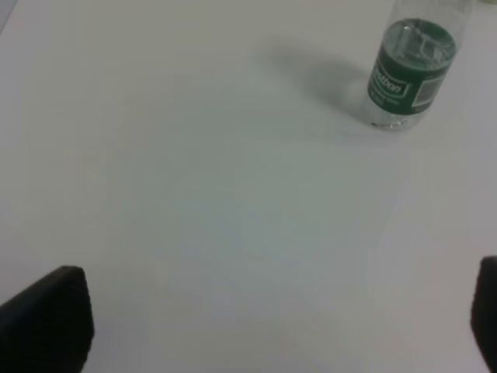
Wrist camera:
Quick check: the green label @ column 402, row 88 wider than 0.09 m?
Nope.

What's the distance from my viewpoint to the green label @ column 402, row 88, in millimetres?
374 mm.

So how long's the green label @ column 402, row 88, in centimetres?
8.0 cm.

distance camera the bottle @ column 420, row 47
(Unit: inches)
13.5 in.

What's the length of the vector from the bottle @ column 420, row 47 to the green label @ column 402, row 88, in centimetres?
3.8 cm.

